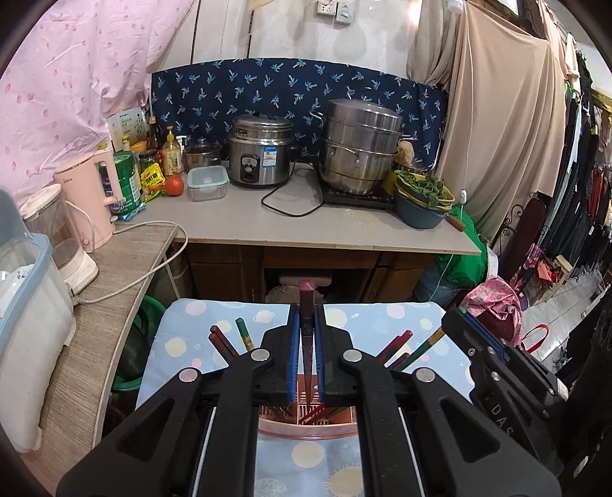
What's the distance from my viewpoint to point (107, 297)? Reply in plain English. Estimated at 351 mm.
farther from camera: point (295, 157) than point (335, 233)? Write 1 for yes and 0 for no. 1
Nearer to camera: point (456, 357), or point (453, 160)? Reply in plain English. Should be point (456, 357).
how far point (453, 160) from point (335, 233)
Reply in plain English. I'd say 783 mm.
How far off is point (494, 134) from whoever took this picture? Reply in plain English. About 814 mm.
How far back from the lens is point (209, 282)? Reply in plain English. It's 861 mm away.
